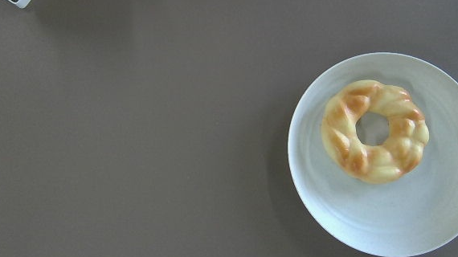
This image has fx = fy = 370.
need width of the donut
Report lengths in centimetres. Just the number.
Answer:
9.8
